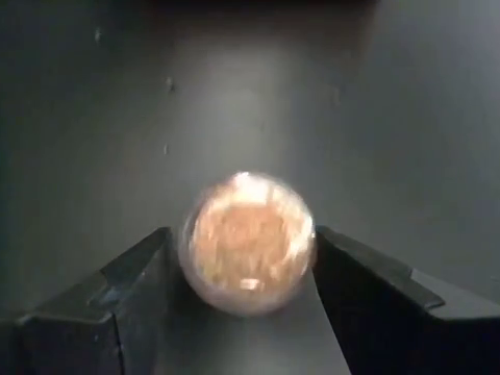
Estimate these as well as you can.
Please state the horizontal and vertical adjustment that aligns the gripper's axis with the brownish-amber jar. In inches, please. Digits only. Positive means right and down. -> 0.1, -0.2
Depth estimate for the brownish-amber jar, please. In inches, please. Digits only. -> 3.9
